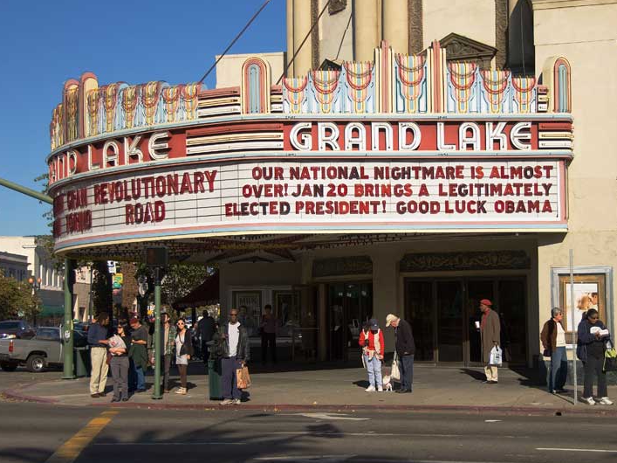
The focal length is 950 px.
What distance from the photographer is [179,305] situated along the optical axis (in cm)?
3983

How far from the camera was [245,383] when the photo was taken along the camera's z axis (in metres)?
18.3

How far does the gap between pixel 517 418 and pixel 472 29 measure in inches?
551

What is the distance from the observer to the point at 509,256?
82.0 ft

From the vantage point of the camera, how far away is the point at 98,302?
3162 cm

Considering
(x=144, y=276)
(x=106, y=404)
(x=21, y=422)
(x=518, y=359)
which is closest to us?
(x=21, y=422)

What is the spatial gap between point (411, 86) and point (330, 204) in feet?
10.5

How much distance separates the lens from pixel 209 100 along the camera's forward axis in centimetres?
2089

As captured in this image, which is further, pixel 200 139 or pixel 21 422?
pixel 200 139

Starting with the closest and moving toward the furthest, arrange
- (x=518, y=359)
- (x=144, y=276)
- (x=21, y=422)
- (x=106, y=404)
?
(x=21, y=422) < (x=106, y=404) < (x=518, y=359) < (x=144, y=276)

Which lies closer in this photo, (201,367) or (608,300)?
(608,300)

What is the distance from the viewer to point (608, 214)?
20.8 metres

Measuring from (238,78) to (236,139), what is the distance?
1383cm

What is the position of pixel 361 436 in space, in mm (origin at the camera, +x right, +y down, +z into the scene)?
(739, 2840, 13218)

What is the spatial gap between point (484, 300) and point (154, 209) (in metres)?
7.71

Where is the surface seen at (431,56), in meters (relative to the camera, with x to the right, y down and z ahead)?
(2.71, -3.85, 20.94)

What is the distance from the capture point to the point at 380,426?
574 inches

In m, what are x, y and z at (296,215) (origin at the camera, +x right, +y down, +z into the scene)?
(-0.26, -0.35, 20.56)

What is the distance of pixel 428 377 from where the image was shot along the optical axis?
23160mm

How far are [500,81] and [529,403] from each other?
23.3ft

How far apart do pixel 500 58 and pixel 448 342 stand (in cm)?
801

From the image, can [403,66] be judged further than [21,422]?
Yes

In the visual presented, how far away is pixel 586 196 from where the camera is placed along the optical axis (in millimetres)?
20968
